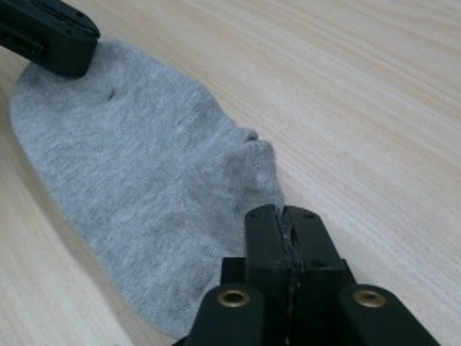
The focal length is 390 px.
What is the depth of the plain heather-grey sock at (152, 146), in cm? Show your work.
Actual size ≈ 8.5 cm
Endpoints: (80, 231), (203, 89)
Size in the image = √((203 − 80)² + (231 − 89)²) = 188 px
Distance = focal length × actual size ÷ size in the image = 390 × 8.5 ÷ 188 = 17.6 cm
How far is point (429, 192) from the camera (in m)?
0.16
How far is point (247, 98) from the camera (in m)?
0.20
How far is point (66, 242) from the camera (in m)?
0.17
